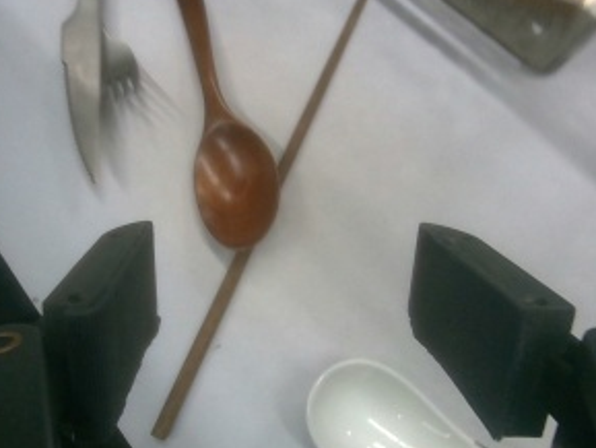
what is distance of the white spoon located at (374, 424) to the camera 7.7 inches.
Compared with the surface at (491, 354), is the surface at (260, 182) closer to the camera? No.
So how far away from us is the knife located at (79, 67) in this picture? 8.6 inches.
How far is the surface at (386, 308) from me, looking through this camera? 8.2 inches.
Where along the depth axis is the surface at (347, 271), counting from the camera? 8.4 inches.
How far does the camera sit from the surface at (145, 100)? 9.1 inches.
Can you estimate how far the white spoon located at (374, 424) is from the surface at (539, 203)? 5.0 inches.
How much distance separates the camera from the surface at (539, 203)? 8.9 inches.
